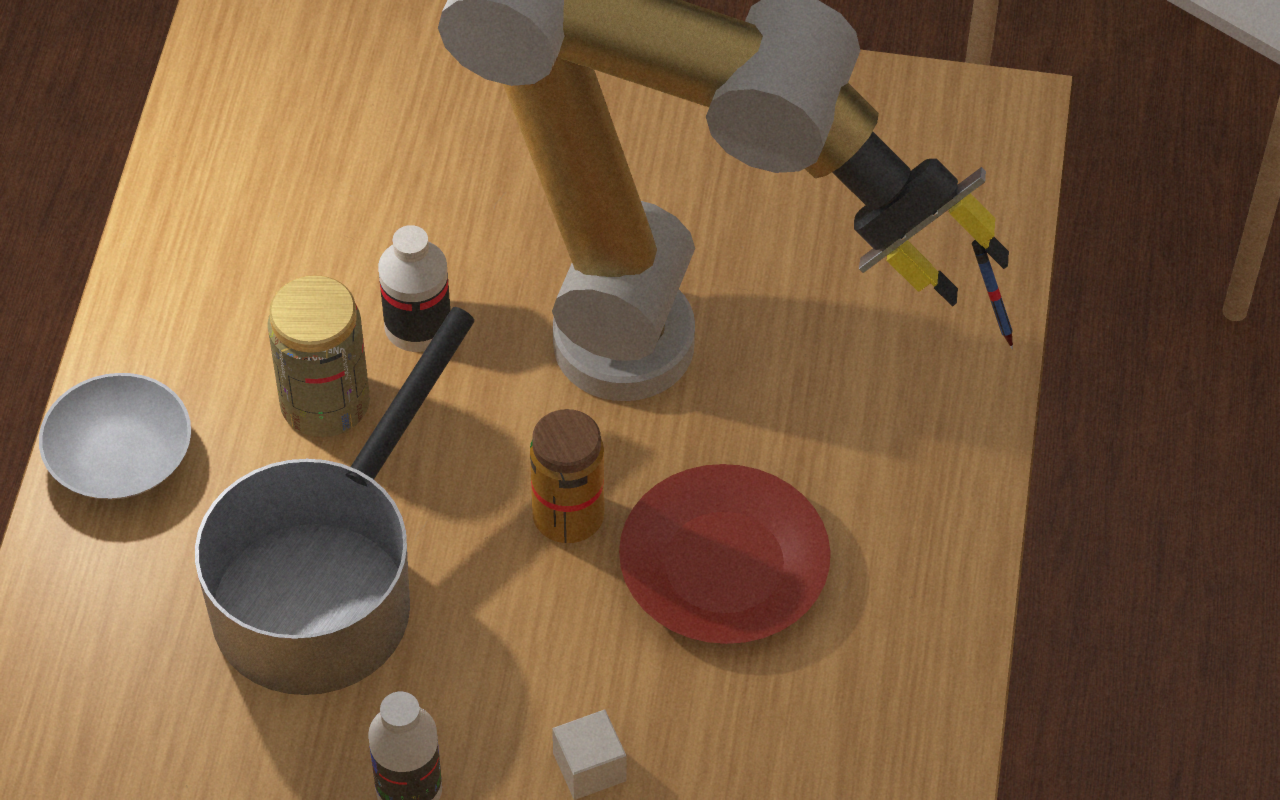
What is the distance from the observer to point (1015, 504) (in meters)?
2.646

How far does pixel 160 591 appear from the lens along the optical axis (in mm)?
2592

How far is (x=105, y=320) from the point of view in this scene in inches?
108.27

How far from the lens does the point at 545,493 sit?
256.2 cm

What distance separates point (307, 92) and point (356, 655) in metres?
0.634

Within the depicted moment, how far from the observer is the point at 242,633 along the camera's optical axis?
2475 mm

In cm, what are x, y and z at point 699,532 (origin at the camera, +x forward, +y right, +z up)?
(262.3, 5.0, -11.1)

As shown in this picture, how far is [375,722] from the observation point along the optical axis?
2.408 metres

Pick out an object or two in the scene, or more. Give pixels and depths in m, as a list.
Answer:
- cube (589, 754): 2.456 m

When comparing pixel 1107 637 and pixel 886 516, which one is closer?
pixel 886 516

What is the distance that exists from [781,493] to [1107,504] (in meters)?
0.888

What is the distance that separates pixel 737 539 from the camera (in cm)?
261.9

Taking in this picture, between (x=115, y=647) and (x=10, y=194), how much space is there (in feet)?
4.031

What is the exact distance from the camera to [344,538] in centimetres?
261.8

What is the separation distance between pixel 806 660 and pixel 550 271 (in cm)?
45.3

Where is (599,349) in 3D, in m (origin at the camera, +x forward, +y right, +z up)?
(2.662, -0.035, 0.043)

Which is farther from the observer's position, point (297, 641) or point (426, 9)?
point (426, 9)

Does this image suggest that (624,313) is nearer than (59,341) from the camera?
Yes
